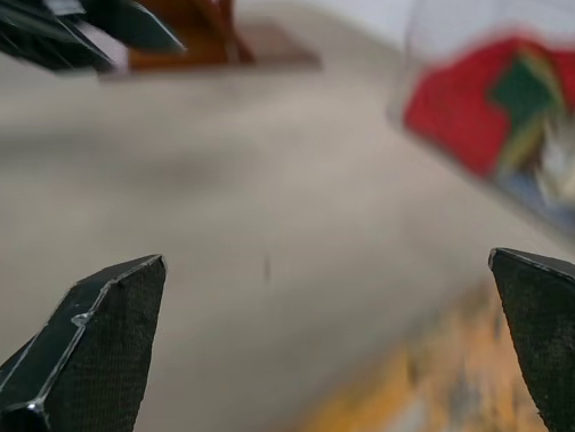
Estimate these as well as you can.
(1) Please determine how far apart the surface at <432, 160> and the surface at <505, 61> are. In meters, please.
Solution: 0.114m
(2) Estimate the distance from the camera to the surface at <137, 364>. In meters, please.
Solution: 0.082m
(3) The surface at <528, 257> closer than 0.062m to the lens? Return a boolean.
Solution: false
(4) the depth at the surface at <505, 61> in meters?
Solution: 0.398m
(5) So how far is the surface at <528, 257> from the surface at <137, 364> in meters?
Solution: 0.077m
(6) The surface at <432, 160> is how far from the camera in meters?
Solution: 0.465m
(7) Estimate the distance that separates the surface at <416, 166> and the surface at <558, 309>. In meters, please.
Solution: 0.390m
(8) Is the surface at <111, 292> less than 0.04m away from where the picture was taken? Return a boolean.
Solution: false
